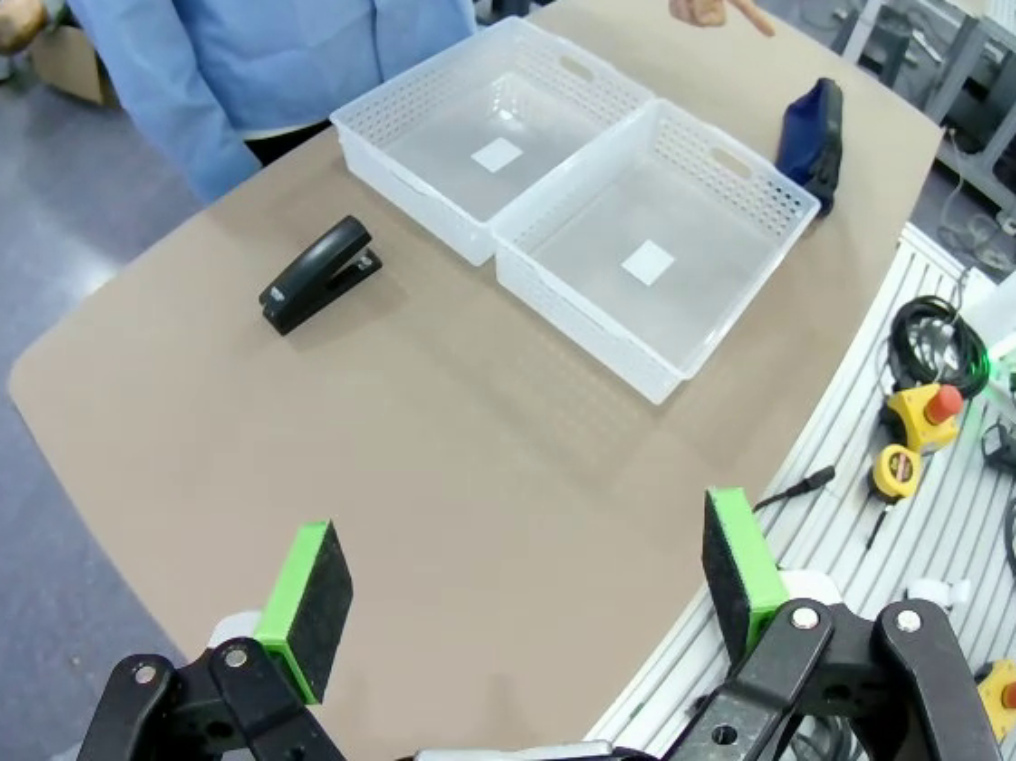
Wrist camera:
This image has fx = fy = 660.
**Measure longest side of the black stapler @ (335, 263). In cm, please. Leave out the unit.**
11.7

